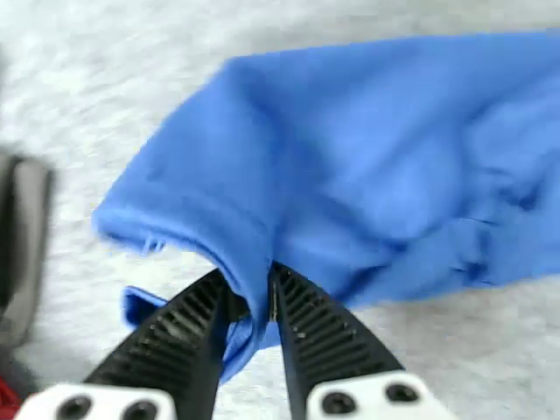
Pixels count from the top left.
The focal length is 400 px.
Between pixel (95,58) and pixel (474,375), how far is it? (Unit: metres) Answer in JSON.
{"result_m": 0.284}
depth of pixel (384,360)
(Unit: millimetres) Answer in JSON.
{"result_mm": 83}
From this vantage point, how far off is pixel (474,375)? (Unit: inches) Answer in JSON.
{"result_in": 9.8}
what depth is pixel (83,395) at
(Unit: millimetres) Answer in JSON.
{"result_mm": 72}
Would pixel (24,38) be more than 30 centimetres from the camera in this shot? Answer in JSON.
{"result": false}
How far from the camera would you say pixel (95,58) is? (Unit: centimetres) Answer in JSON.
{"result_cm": 19.9}
